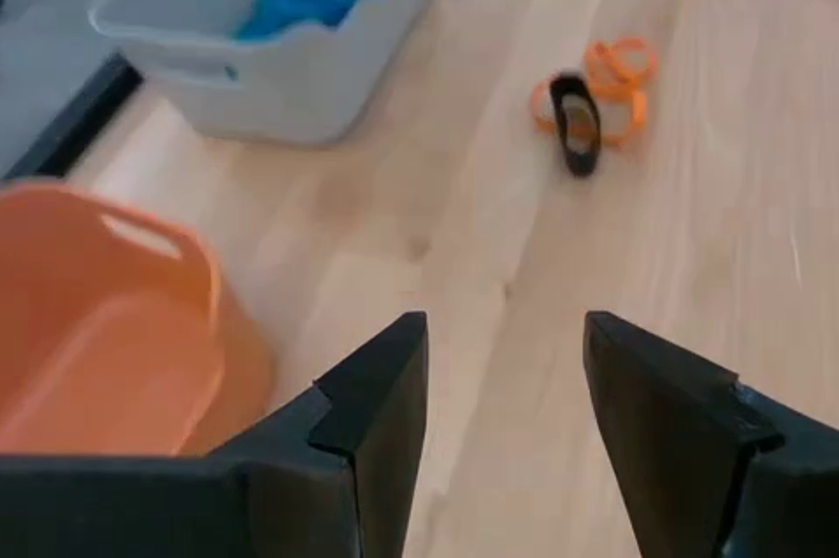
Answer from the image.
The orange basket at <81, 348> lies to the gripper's left.
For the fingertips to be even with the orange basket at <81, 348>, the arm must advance 6.1 in.
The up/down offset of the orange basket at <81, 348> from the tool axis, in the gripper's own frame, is 3.5 in down.
